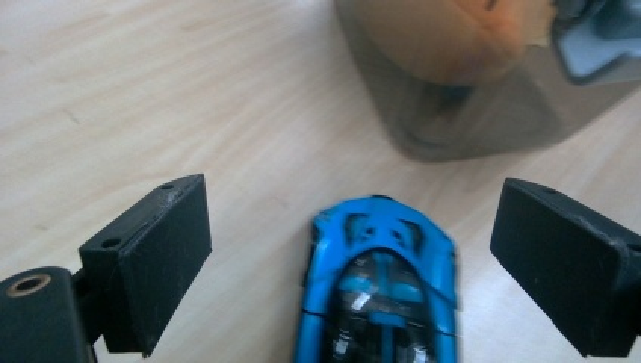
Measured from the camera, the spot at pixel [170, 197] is 3.3 inches away.
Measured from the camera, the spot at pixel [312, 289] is 5.3 inches away.
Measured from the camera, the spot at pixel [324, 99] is 8.7 inches away.
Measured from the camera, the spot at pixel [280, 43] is 9.7 inches away.
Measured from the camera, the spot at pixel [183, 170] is 7.4 inches away.
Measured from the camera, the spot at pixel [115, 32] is 9.5 inches away.
